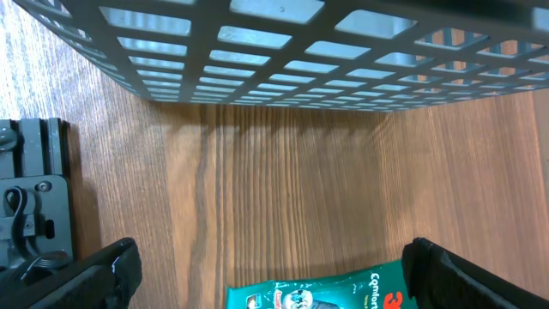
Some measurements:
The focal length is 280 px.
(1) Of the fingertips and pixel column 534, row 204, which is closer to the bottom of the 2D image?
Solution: the fingertips
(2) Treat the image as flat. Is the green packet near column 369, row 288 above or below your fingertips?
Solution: below
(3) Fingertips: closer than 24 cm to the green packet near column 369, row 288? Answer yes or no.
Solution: no
